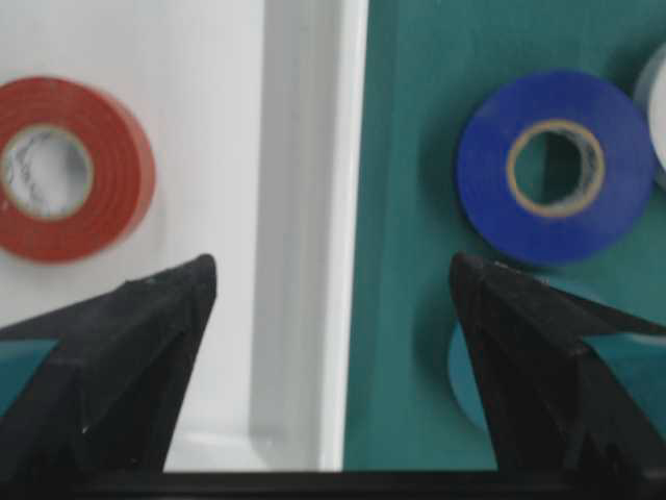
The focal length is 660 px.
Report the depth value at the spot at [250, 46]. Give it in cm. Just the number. 27.2
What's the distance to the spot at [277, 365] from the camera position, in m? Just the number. 0.288
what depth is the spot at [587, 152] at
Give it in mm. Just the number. 261
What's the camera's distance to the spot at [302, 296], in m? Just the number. 0.268
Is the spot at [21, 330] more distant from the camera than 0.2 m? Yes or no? No
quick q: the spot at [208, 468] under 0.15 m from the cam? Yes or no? No
